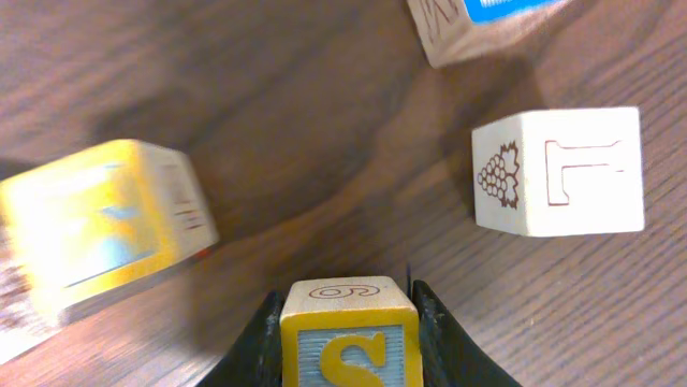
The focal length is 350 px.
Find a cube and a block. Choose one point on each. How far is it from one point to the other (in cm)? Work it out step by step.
Cube: at (105, 215), depth ≈ 7.6 cm
Block: at (556, 157), depth ≈ 8.3 cm
Difference across the image ≈ 10.4 cm
Depth difference = 8.3 − 7.6 = 0.7 cm
Total distance = √(difference across the image² + depth difference²) = √(10.4² + 0.7²) = 10.4 cm
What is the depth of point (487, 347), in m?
0.11
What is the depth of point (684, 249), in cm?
11.9
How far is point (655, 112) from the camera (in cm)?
11.8
